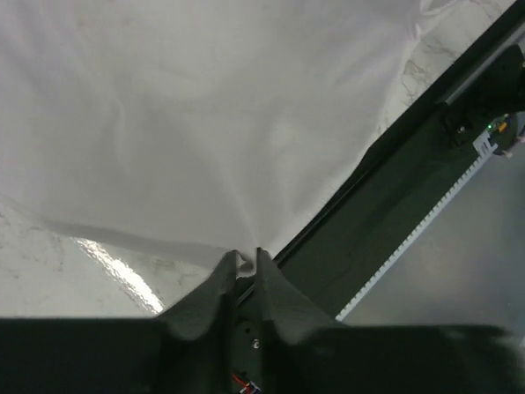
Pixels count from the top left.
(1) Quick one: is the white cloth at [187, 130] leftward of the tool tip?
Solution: yes
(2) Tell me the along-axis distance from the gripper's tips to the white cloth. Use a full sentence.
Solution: Ignoring sideways offset, the white cloth is ahead of the fingertips along the approach axis by 23.3cm.
